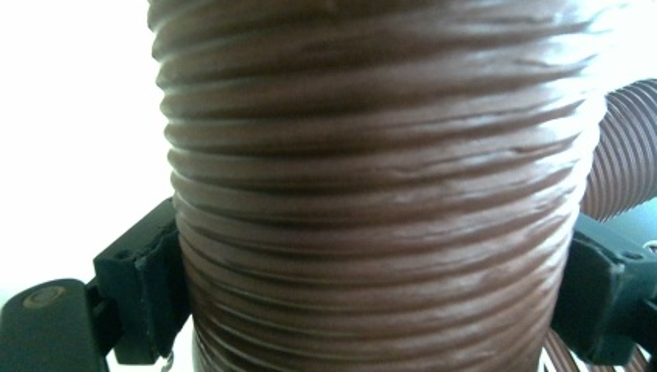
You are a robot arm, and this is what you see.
In this image, the depth of point 403,216 is roughly 4.9 centimetres.
Relative to the camera, point 577,242 sits at a depth of 6.9 centimetres.
The camera is separated from point 460,79 by 4.5 centimetres.
